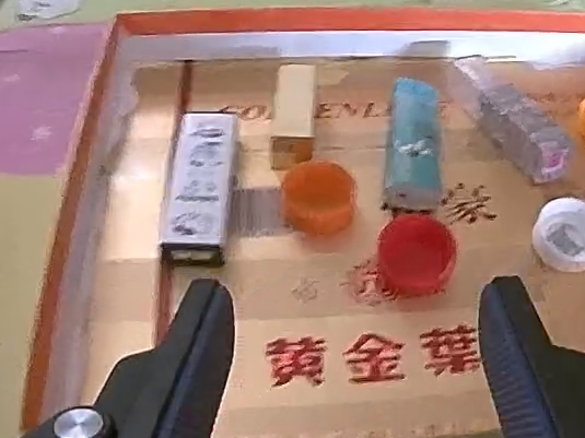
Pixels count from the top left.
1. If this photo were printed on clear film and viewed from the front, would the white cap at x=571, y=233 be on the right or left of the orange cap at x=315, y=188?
right
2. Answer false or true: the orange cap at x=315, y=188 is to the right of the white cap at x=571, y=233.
false
